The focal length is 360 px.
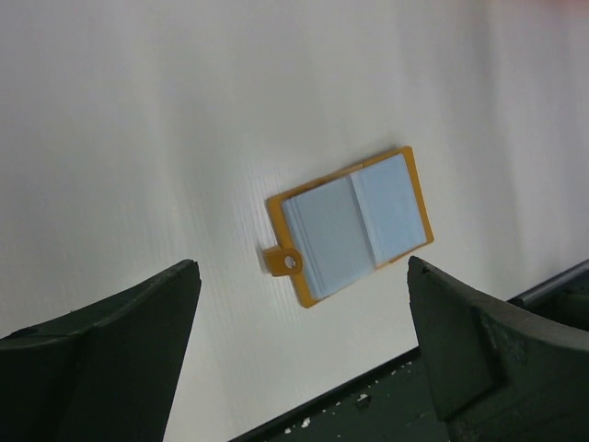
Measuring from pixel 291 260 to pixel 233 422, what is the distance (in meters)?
0.145

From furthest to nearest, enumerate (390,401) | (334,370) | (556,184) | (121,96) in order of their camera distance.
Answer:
(556,184)
(390,401)
(334,370)
(121,96)

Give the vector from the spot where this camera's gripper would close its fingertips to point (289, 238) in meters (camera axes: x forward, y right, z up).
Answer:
(0.154, -0.009, 0.005)

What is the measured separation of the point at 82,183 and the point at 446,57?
37.0 centimetres

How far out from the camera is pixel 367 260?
1.112 feet

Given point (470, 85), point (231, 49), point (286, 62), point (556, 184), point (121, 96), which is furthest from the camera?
point (556, 184)

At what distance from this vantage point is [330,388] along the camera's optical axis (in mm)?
340

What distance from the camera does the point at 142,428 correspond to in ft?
0.319

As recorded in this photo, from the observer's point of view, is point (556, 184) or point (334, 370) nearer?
point (334, 370)

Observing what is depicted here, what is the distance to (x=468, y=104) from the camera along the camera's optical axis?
40.5 centimetres

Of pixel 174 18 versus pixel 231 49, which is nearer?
pixel 174 18

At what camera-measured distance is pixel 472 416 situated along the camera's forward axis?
0.296 ft

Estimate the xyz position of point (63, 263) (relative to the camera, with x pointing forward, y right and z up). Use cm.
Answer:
(23.5, -15.5, -2.8)

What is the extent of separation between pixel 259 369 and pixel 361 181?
18.8 cm

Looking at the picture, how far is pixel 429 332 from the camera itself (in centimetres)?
12.1

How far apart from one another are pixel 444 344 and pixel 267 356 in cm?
22.6

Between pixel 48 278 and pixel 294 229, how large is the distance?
0.178 metres

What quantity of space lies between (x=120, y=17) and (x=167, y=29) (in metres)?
0.030

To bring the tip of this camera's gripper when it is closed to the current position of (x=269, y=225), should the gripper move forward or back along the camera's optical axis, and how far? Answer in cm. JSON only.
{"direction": "forward", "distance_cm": 15.2}

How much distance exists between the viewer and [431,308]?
4.70 inches

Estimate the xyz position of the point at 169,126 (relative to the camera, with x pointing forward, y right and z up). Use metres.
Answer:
(0.260, -0.094, 0.069)

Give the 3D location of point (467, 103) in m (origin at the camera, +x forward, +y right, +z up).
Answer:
(0.403, 0.190, 0.133)

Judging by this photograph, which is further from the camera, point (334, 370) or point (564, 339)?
point (334, 370)

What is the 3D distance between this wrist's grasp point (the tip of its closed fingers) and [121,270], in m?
0.163

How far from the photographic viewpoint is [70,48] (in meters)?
0.230

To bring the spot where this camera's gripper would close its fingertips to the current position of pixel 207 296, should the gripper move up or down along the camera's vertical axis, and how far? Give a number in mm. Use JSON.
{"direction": "down", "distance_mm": 40}

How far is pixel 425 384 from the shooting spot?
393mm
